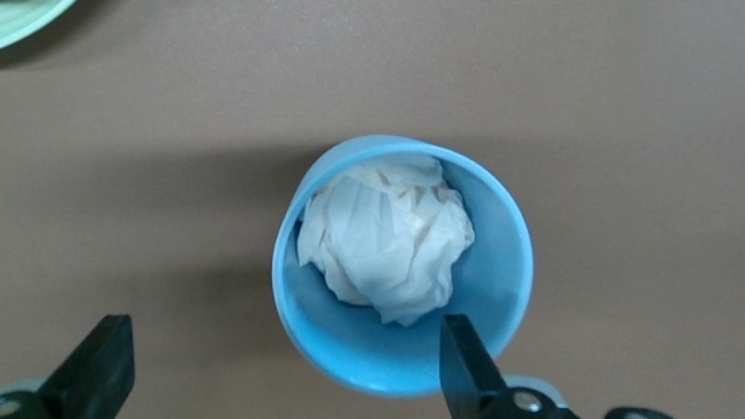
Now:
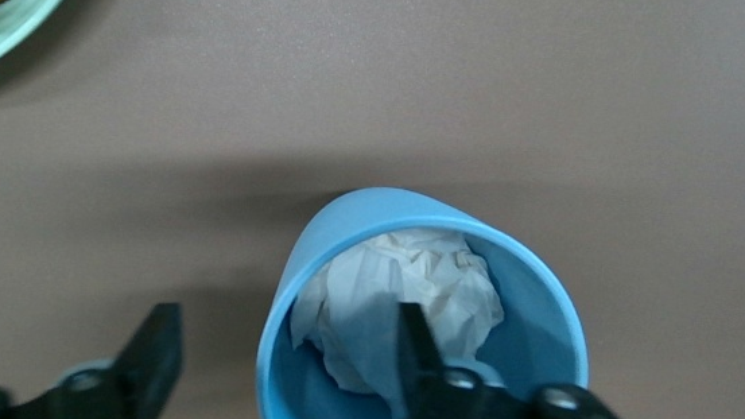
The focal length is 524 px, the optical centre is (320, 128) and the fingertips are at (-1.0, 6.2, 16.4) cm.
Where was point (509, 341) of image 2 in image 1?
[478, 260]
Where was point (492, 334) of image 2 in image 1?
[464, 254]
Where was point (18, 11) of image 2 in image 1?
out of view
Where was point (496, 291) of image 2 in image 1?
[469, 218]
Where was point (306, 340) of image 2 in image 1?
[310, 261]
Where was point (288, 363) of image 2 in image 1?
[298, 279]
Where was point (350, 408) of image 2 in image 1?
[349, 315]
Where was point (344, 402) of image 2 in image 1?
[343, 310]
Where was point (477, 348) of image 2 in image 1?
[451, 264]
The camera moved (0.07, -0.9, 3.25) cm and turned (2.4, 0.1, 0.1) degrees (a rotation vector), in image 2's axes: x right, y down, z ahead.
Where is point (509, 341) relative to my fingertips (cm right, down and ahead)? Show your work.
In image 1: (478, 260)
Lens distortion: small
Corrected for the turn = (478, 260) rotated by (-2.4, -0.1, -0.1) degrees = (479, 283)
Parallax in y = 283 - 341 = -58 px
Pixels from centre = 283 - 128 = 155 px
Depth = (focal length * move down - pixels from centre * move ahead) / parallax = (524 * (-0.9) - 155 * 3.25) / (-58) = (-471.6 - 503.75) / (-58) = -975.35 / (-58) = 16.8 cm
Right of the camera = (x - centre x) * depth / focal length = (509 - 320) * 16.8 / 524 = 6.1 cm
Down from the camera = (y - centre y) * depth / focal length = (341 - 128) * 16.8 / 524 = 6.8 cm
Offset = (right, down, depth) - fingertips = (6.1, 6.8, 16.8) - (-1.0, 6.2, 16.4) = (7.1, 0.6, 0.4) cm
If I closed now, would that point be between the fingertips? no
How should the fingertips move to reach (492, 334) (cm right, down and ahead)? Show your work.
In image 1: (464, 254)
Lens distortion: small
Corrected for the turn = (464, 254) rotated by (-2.4, -0.1, -0.1) degrees = (465, 277)
Parallax in y = 277 - 334 = -57 px
Pixels from centre = 277 - 128 = 149 px
Depth = (focal length * move down - pixels from centre * move ahead) / parallax = (524 * (-0.9) - 149 * 3.25) / (-57) = (-471.6 - 484.25) / (-57) = -955.85 / (-57) = 16.8 cm
Right of the camera = (x - centre x) * depth / focal length = (492 - 320) * 16.8 / 524 = 5.5 cm
Down from the camera = (y - centre y) * depth / focal length = (334 - 128) * 16.8 / 524 = 6.6 cm
Offset = (right, down, depth) - fingertips = (5.5, 6.6, 16.8) - (-1.0, 6.2, 16.4) = (6.5, 0.4, 0.4) cm
If I closed now, would that point be between the fingertips? no
